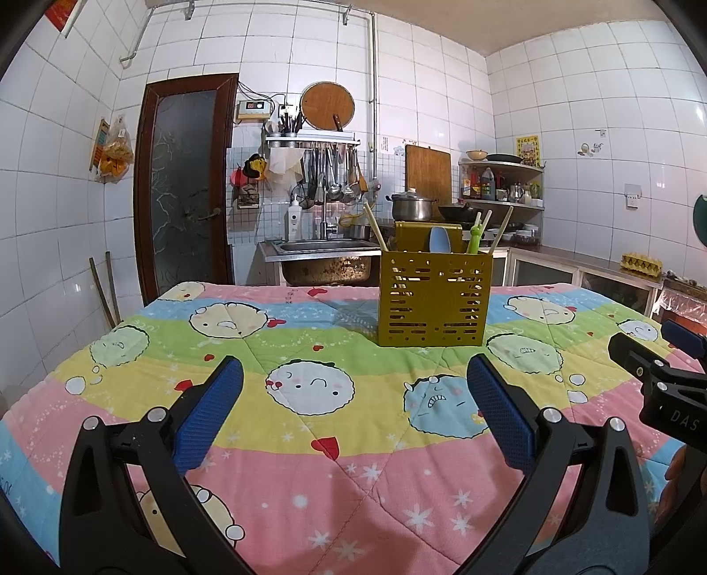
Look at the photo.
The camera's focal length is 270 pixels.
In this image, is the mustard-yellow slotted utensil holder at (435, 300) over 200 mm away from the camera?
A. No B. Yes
B. Yes
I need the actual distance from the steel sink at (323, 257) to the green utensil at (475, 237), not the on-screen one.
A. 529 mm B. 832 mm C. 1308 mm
B. 832 mm
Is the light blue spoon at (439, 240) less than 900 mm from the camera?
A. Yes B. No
A. Yes
